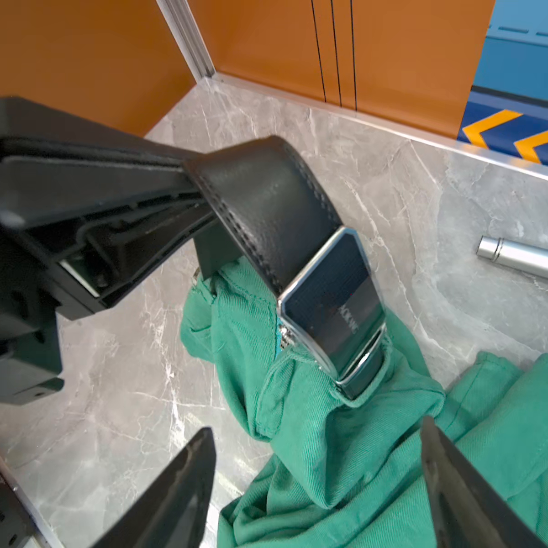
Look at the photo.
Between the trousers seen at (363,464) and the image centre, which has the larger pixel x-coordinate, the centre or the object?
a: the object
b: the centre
a: the object
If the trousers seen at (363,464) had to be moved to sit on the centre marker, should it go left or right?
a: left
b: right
a: left
